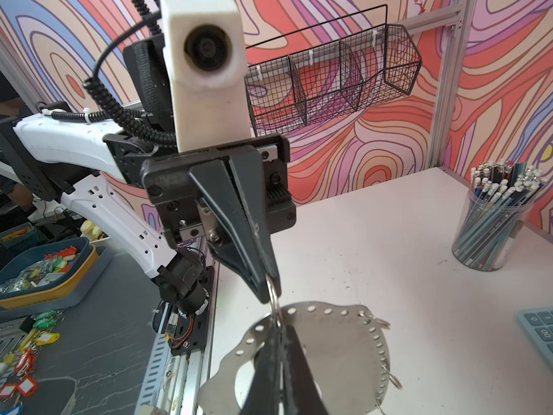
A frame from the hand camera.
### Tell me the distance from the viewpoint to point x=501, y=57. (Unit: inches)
20.0

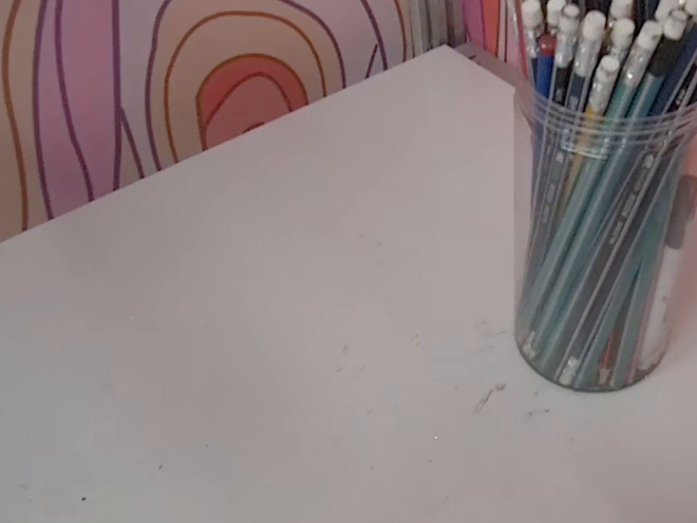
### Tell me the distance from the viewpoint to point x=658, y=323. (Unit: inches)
13.1

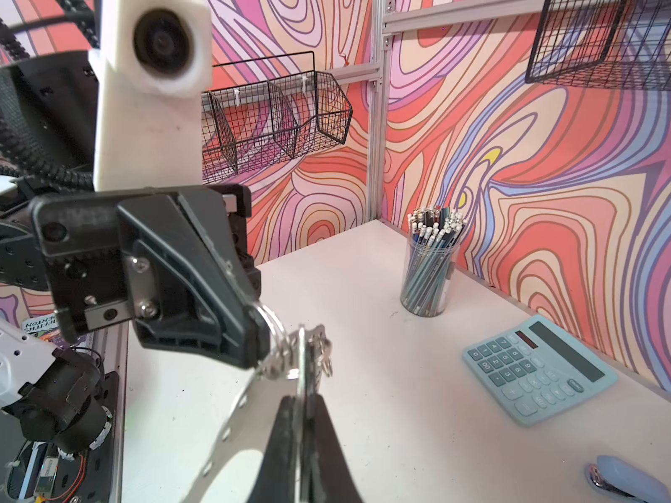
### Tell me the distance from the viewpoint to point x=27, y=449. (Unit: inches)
14.2

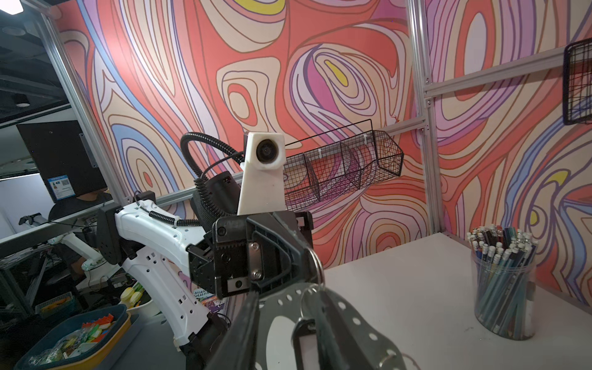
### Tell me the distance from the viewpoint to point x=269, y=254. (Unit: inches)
6.9

